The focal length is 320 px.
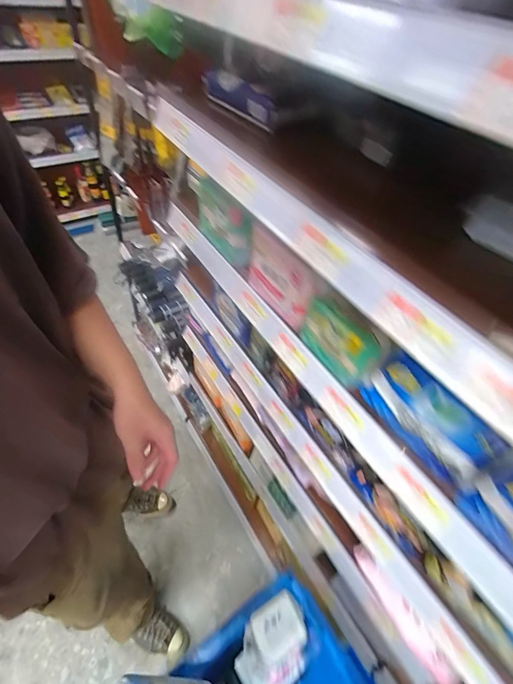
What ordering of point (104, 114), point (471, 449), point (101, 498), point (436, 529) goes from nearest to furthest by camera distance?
point (471, 449) → point (436, 529) → point (101, 498) → point (104, 114)

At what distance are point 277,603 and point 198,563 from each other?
917 mm

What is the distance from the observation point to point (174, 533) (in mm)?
1307

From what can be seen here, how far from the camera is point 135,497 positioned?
1.313 m

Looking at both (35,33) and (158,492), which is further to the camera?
(35,33)

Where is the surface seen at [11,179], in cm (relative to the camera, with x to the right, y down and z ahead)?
(-23.2, -15.4, 30.0)

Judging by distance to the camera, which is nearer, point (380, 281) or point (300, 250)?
point (380, 281)

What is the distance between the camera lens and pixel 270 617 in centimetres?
48.1

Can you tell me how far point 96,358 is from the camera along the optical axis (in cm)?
43.0

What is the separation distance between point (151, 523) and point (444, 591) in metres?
1.211

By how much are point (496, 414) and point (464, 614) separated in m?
0.339

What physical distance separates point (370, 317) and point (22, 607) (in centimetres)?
60.3

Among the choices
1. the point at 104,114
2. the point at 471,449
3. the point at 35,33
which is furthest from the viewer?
the point at 35,33

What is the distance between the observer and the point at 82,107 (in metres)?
2.141

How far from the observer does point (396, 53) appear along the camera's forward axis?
212 mm

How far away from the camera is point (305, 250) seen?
0.330 metres

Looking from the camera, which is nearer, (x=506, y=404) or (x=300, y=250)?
(x=506, y=404)

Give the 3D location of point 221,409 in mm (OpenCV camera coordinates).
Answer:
(-116, 222, 1044)

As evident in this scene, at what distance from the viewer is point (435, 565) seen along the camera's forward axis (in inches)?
15.88

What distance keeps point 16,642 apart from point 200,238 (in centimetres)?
144.3

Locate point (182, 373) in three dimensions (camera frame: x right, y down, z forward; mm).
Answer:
(-296, 126, 1274)

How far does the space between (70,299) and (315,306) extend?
312 mm

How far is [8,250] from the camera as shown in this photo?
0.276 metres
